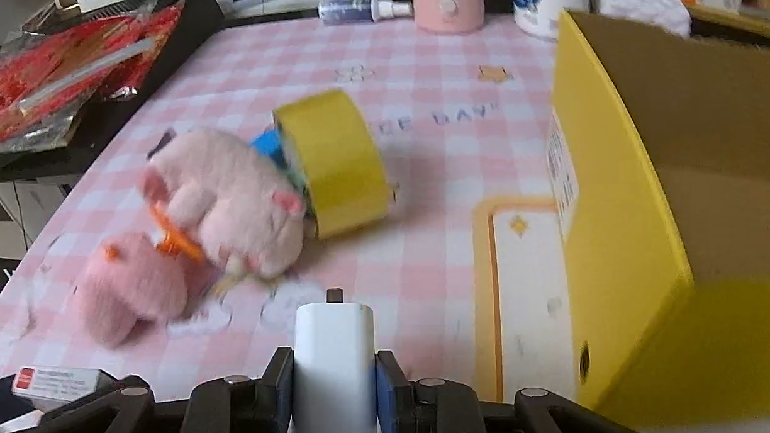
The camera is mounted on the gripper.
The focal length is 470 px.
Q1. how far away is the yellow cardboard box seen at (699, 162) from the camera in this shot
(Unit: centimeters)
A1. 27.9cm from the camera.

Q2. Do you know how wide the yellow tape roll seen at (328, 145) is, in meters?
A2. Just about 0.046m.

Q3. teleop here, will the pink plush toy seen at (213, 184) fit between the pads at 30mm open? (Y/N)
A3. N

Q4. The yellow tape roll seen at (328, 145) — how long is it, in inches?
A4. Maybe 3.2in.

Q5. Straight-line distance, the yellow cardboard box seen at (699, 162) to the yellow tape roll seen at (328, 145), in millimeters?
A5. It's about 290mm.

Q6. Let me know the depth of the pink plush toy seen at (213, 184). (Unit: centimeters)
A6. I'd estimate 25.9cm.

